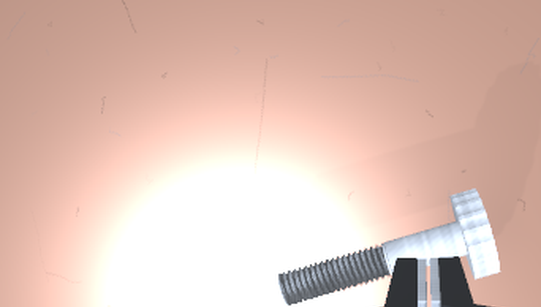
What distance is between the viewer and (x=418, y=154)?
216 mm

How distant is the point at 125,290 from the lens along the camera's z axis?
23.8 centimetres

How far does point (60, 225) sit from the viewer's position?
0.813ft

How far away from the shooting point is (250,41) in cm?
23.5

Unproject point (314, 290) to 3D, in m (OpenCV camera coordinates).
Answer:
(0.014, 0.045, 0.203)

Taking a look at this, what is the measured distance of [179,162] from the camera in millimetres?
237

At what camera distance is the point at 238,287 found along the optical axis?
0.227m

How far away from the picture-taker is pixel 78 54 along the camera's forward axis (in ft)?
0.831

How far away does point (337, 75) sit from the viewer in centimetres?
22.6
